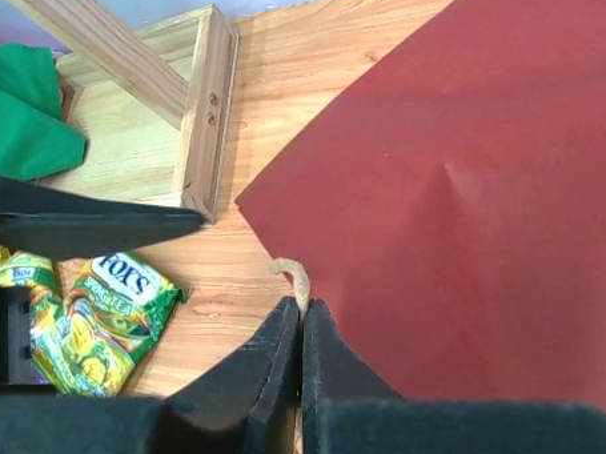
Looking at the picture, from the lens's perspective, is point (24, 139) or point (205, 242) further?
point (24, 139)

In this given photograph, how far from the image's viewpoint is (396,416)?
0.106 ft

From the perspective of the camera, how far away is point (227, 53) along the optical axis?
57.9 centimetres

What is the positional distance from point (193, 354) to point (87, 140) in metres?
0.338

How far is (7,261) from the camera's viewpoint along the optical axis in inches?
24.01

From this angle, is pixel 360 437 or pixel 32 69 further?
pixel 32 69

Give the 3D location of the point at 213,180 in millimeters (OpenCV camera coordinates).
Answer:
(-90, -47, 533)

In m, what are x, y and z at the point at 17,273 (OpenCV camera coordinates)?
(-0.321, 0.053, 0.593)

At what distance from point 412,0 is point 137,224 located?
1.345 ft

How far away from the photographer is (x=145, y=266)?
0.524 metres

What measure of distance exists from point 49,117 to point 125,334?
314mm

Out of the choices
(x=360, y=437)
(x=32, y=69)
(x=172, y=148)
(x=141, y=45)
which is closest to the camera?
(x=360, y=437)

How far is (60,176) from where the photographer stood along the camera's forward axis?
0.667 metres

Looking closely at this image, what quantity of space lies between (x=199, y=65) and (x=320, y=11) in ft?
0.469

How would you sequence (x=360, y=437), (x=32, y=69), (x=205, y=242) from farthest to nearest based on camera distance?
(x=32, y=69) → (x=205, y=242) → (x=360, y=437)

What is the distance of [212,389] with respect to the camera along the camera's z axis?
82 mm

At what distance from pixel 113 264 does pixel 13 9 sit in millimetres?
371

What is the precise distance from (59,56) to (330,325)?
69.6 centimetres

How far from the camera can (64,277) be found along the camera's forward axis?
60.7 cm

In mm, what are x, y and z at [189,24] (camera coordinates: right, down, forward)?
(-124, -222, 580)

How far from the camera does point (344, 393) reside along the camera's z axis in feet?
0.259

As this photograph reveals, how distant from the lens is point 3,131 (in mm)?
623
